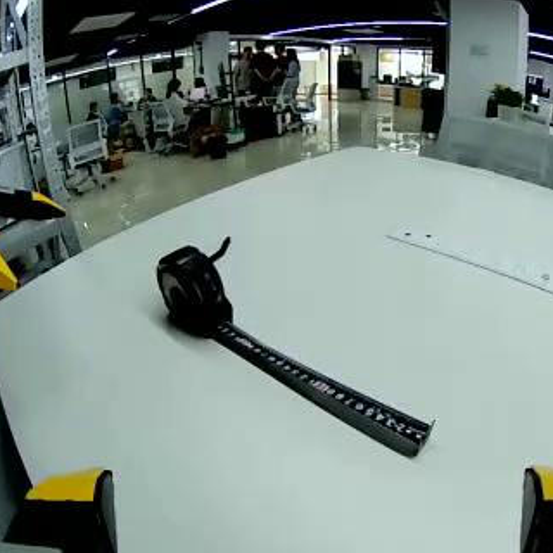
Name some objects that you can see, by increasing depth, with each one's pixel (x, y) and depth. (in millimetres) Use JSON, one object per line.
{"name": "black tape measure", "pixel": [190, 286], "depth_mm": 356}
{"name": "green potted plant", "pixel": [502, 95], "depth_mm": 2812}
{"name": "grey mesh chair", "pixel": [87, 147], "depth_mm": 3163}
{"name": "grey mesh chair", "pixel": [163, 121], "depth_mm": 4292}
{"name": "grey mesh chair", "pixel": [180, 128], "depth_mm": 4435}

